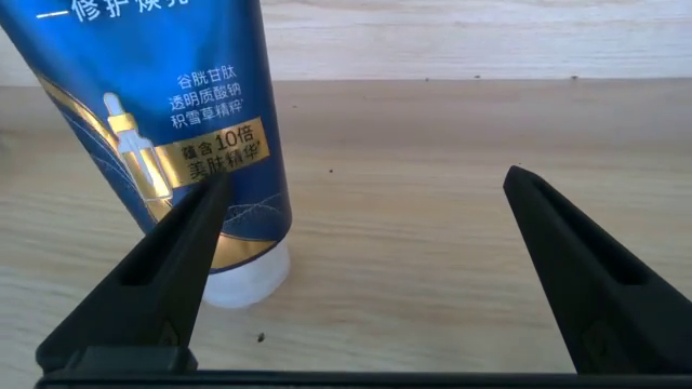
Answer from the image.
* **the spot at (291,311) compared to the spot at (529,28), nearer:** The spot at (291,311).
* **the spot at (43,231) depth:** 24.6 centimetres.
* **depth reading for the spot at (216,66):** 11.4 centimetres.
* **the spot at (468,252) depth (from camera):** 19.4 centimetres.
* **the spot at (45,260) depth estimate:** 22.1 centimetres.
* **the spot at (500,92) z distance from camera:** 32.0 centimetres.
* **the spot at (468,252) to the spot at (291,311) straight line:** 9.9 centimetres.
